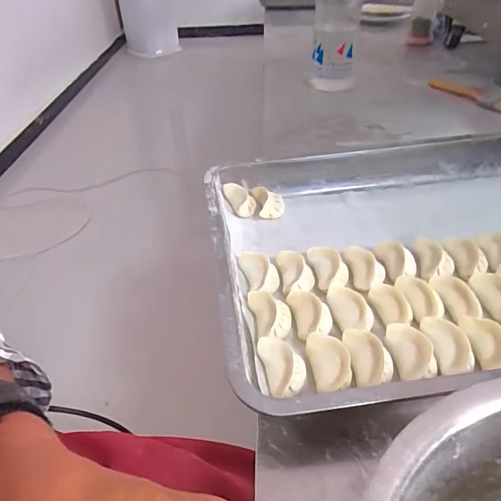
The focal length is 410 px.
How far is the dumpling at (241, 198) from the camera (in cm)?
52.6
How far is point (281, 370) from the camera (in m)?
0.32
